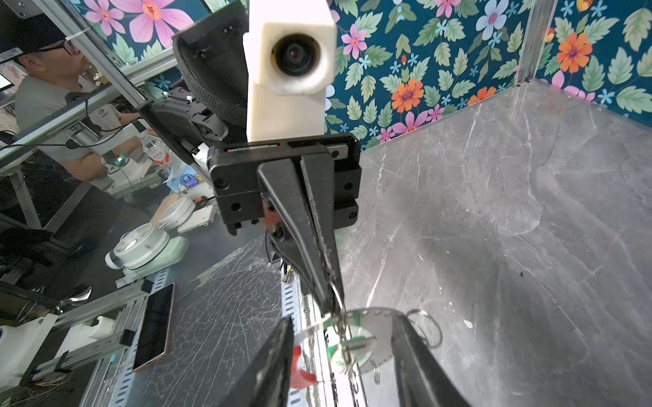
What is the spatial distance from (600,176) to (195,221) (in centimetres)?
98.8

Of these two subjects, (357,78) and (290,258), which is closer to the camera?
(290,258)

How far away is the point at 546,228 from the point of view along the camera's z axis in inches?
16.51

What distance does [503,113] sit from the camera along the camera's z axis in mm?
638

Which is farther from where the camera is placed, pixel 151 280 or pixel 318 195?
pixel 151 280

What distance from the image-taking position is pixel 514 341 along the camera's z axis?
33.6cm

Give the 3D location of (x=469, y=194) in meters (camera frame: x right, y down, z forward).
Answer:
(0.282, -0.004, 0.509)

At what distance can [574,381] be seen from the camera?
0.966 ft

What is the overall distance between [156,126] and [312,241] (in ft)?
1.148

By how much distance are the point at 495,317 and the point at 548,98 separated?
0.594 m

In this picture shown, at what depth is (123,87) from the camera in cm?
49.4

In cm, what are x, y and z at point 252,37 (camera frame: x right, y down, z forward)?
(-3.7, -6.2, 9.5)

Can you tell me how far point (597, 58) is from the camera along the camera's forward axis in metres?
0.546

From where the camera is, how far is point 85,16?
0.440 metres

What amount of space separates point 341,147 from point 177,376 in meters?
0.560

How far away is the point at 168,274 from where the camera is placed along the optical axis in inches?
24.43

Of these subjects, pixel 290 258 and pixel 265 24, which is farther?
pixel 290 258
